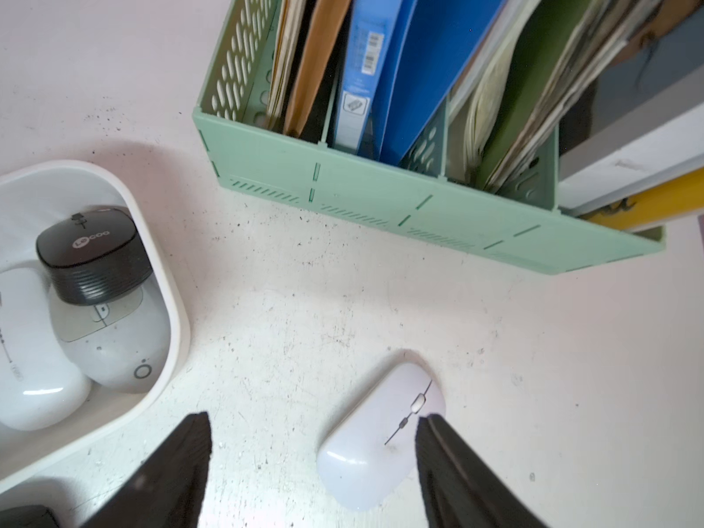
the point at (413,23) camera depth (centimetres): 16.0
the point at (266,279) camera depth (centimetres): 25.0
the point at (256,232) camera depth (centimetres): 25.6
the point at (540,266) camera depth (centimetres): 29.8
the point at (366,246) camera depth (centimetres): 27.7
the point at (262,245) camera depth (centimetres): 25.5
